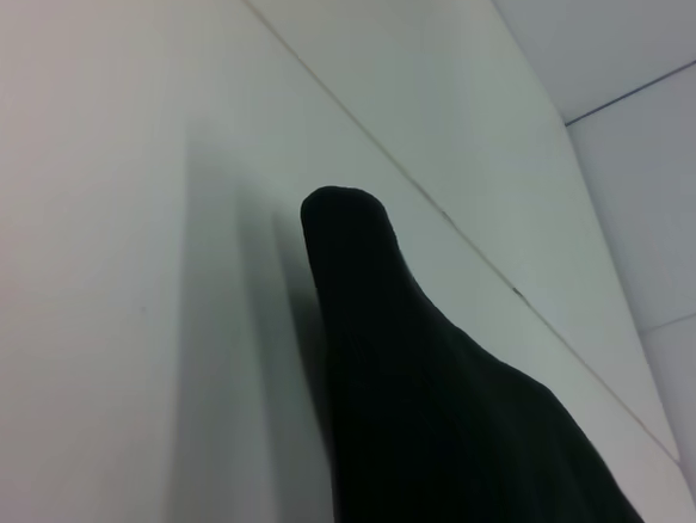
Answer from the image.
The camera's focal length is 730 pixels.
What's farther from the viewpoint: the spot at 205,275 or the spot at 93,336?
spot at 205,275
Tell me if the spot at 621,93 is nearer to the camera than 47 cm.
no
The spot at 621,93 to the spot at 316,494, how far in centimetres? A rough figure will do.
101
